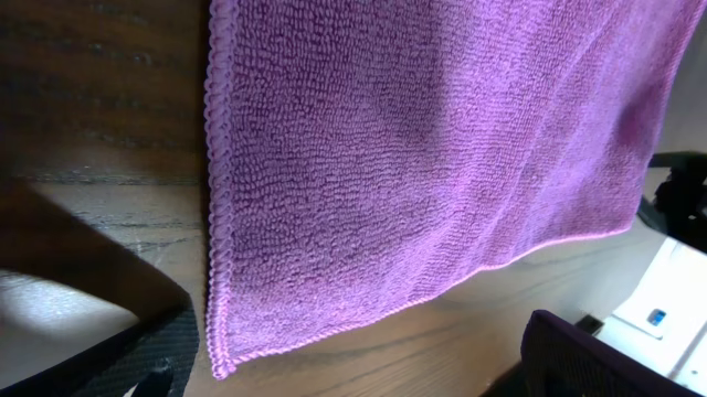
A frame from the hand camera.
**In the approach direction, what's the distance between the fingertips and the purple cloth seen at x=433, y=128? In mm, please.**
45 mm more.

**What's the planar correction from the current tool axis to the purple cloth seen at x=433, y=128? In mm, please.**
Shift 26 mm to the right and 41 mm up.

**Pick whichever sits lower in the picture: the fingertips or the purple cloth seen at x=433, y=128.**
In the picture, the fingertips appear lower than the purple cloth seen at x=433, y=128.

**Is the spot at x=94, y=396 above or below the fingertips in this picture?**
In the picture, the spot at x=94, y=396 is below the fingertips.

